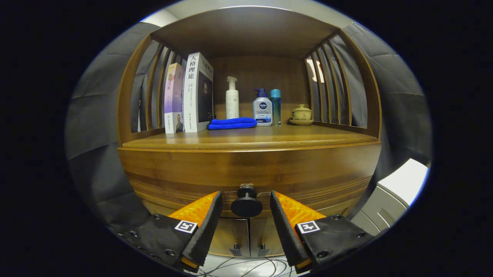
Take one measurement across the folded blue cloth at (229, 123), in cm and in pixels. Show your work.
Actual size ≈ 13.2 cm
Edges: (208, 124), (256, 122)
Apparent size = √((256 - 208)² + (124 - 122)²) = 48 px
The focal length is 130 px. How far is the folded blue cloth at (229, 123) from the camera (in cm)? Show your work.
Distance from the camera = focal length · actual size / apparent size = 130 · 13.2 / 48 = 35.8 cm
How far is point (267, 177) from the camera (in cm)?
15.3
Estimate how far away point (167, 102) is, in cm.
27.0
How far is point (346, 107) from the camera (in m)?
0.246
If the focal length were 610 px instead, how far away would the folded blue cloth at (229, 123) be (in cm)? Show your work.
Distance from the camera = focal length · actual size / apparent size = 610 · 13.2 / 48 = 167.8 cm
